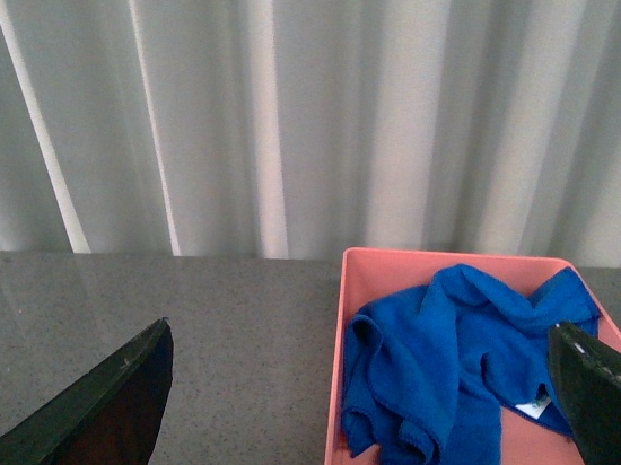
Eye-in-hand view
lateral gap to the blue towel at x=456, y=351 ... Right 12.6 cm
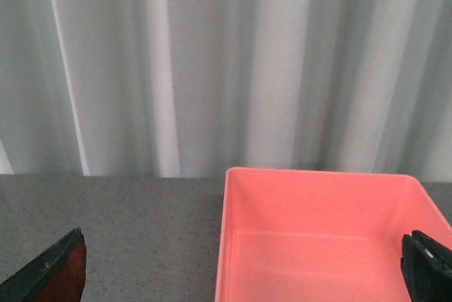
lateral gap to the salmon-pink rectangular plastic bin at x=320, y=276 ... Right 13.6 cm
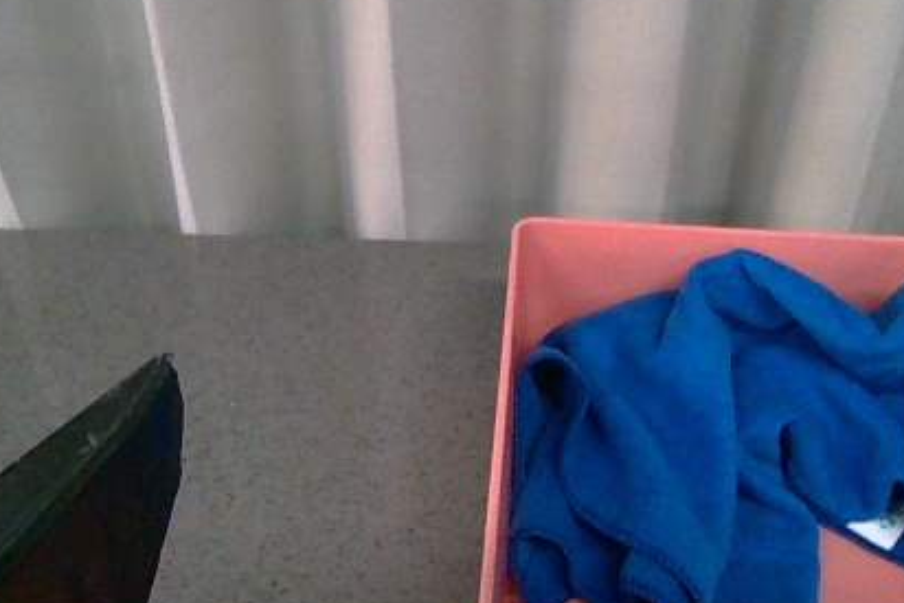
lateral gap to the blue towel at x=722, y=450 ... Right 11.7 cm
